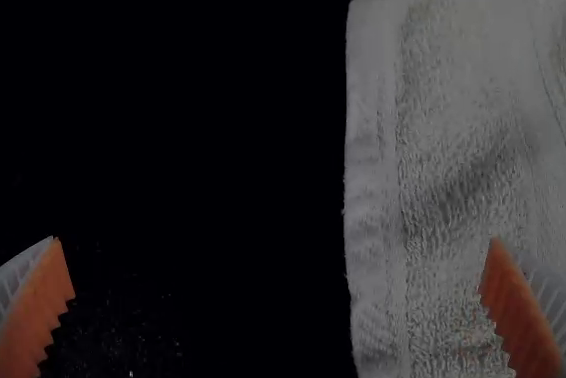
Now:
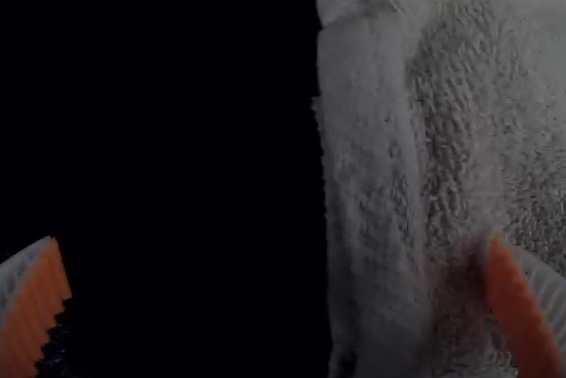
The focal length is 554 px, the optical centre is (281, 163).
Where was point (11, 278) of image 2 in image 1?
on the gripper
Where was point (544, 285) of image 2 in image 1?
on the gripper
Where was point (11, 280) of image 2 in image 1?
on the gripper
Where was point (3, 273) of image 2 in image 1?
on the gripper
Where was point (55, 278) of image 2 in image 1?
on the gripper
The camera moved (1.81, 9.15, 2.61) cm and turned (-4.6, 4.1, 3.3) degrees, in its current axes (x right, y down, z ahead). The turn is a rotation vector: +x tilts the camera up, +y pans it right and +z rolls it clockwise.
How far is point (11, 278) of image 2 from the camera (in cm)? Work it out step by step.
Match in image 1: it moves with the camera, so can't triangulate
Depth: about 10.1 cm
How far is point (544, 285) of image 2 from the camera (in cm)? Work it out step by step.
Match in image 1: it moves with the camera, so can't triangulate
Depth: about 9.8 cm
